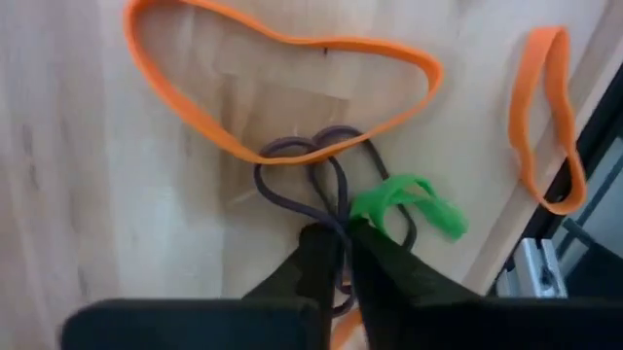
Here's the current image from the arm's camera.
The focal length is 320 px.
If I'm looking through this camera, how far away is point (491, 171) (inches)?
It's about 5 inches away.
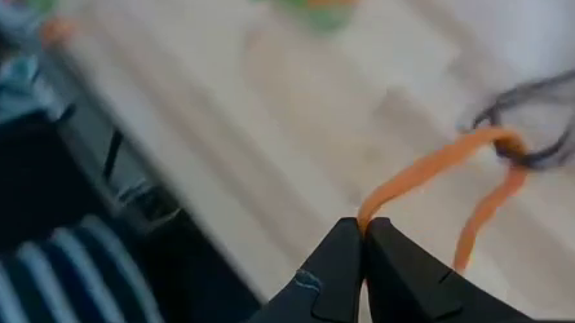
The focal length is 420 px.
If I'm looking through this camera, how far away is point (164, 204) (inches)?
It's about 18 inches away.
